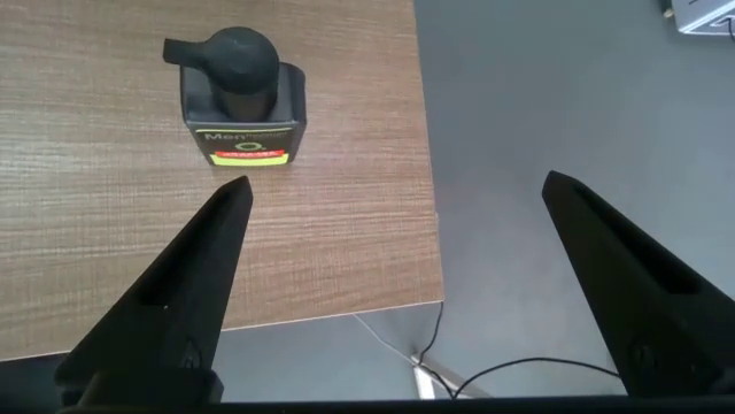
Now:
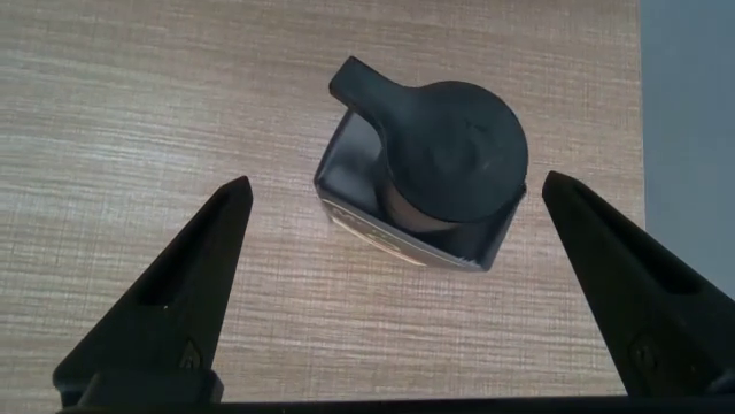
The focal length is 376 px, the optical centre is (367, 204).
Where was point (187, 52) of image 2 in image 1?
[51, 27]
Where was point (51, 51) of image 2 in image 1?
out of view
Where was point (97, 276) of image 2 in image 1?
[0, 216]
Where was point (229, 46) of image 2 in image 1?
[90, 21]
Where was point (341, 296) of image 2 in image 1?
hidden
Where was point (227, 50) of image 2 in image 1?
[89, 24]
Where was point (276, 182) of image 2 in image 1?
[150, 127]
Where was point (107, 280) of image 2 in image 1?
[10, 218]
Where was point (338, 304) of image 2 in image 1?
hidden
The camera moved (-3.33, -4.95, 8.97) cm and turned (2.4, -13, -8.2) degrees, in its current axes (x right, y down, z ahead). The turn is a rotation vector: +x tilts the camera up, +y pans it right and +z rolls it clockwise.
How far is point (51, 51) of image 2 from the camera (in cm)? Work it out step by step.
In image 1: out of view, so can't triangulate
Depth by eye ≈ 20.9 cm
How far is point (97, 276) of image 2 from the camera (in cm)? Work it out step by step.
In image 1: (0, 216)
Lens distortion: small
With the camera's turn undone = (0, 216) rotated by (-2.4, 13, 8.2) degrees = (139, 190)
Disparity in y = 190 - 276 = -86 px
Pixels from centre = 190 - 204 = -14 px
Depth = (focal length × move down - pixels from centre × move ahead) / disparity = (376 × (-4.95) - (-14) × 8.97) / (-86) = (-1861.2 - (-125.58)) / (-86) = -1735.62 / (-86) = 20.2 cm
